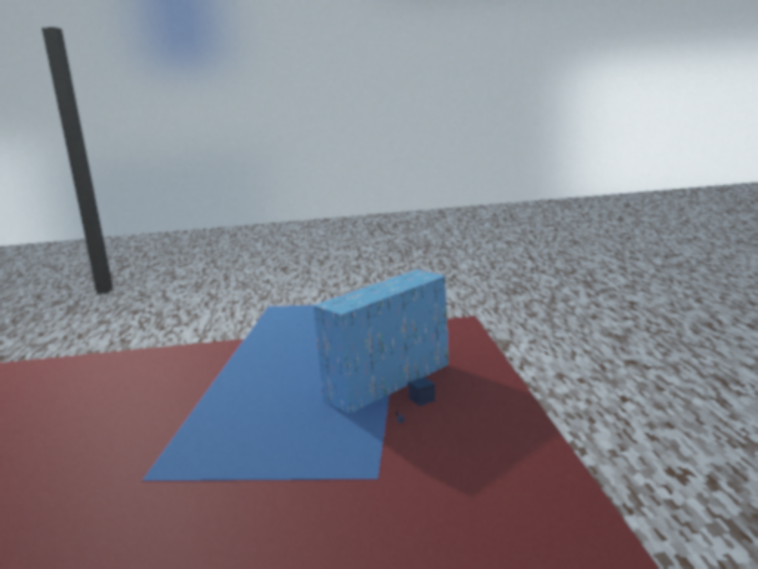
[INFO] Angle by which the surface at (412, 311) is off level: 90 deg
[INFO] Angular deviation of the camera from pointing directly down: 72 deg
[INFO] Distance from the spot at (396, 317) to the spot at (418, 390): 0.10 m
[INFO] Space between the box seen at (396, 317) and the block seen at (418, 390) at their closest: 0.03 m
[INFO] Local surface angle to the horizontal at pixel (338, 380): 90 deg
